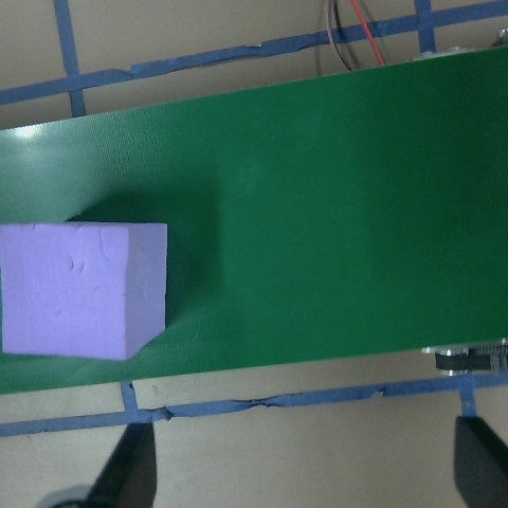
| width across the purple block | 7.7 centimetres |
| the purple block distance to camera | 22.3 centimetres |
